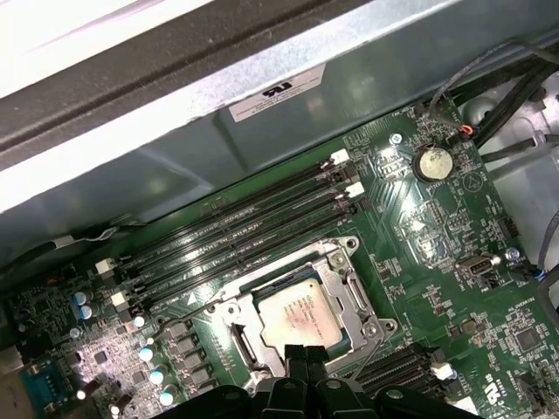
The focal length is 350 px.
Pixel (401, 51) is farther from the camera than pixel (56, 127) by 5.3cm.
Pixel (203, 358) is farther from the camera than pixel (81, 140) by 14.3cm.
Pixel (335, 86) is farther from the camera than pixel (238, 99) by 5.7cm.
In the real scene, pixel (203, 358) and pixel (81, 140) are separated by 17.5cm, point to point.
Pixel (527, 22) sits 15.7cm from the camera.
